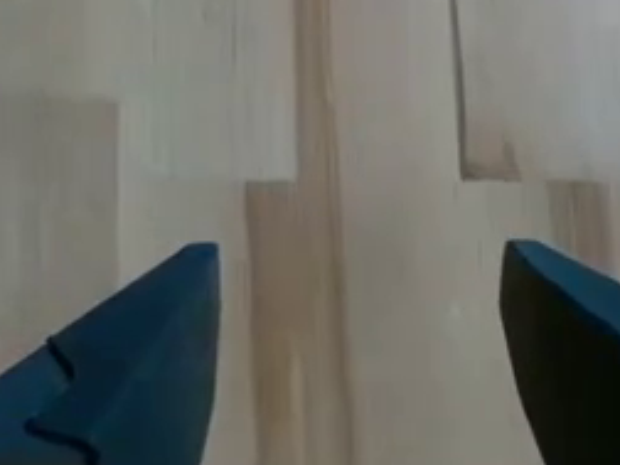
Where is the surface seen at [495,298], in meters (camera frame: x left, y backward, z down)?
(-0.048, -0.210, 0.017)

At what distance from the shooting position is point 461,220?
21.0cm

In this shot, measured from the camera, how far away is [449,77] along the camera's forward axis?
0.697 ft

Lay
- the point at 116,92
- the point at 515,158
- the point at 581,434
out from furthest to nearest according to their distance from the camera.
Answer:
the point at 515,158, the point at 116,92, the point at 581,434

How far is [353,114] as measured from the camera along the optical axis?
20.5 centimetres

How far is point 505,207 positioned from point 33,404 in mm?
167

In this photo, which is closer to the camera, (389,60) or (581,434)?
(581,434)

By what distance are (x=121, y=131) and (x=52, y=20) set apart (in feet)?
0.105

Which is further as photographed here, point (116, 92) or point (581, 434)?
point (116, 92)

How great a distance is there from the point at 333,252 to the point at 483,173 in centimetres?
4.6

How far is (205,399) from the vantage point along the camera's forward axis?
9.8cm

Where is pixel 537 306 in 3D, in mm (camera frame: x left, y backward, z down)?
(-28, -100, 9)

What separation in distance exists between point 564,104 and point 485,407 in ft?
0.275

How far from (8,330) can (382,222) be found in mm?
92

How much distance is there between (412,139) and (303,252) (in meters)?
0.041

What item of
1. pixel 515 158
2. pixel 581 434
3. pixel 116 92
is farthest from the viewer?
pixel 515 158

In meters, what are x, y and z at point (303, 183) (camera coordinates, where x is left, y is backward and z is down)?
(0.002, -0.201, -0.013)

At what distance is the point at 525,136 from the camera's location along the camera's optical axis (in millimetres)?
216

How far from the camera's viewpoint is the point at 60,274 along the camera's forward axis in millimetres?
186

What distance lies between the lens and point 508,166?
214mm

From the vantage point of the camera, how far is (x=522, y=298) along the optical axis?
0.346ft

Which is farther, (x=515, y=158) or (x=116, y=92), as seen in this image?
(x=515, y=158)

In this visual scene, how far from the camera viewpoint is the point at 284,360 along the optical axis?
19.7cm
